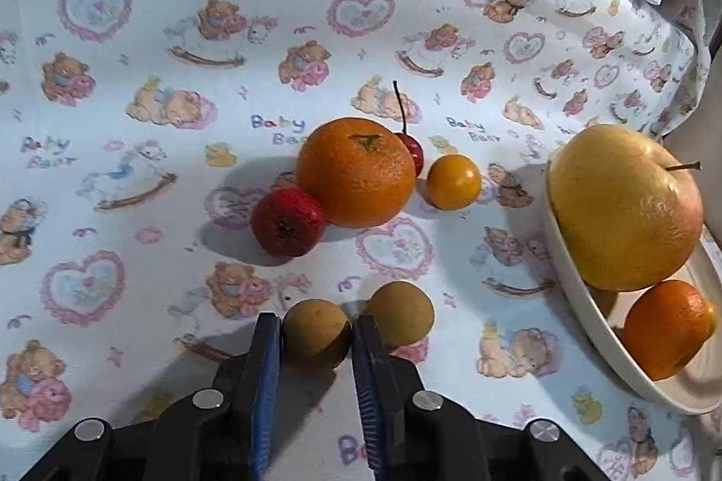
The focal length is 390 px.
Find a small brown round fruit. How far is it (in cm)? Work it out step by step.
Pixel: (318, 332)
Edges: (316, 298), (316, 368)
Apparent size = 368 − 298 = 70 px
Real size ≈ 2.2 cm
Distance = focal length × real size ÷ apparent size = 390 × 2.2 ÷ 70 = 12.3 cm
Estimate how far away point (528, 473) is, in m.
0.057
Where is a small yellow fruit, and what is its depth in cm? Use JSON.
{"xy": [403, 312], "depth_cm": 12.8}
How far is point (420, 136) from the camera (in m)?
0.230
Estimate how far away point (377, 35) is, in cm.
20.1
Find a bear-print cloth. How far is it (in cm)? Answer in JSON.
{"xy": [45, 139], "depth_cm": 17.4}
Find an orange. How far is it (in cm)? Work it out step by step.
Pixel: (353, 165)
Edges: (318, 127), (395, 214)
Apparent size = √((395 − 318)² + (214 − 127)²) = 116 px
Real size ≈ 4.8 cm
Distance = focal length × real size ÷ apparent size = 390 × 4.8 ÷ 116 = 16.1 cm
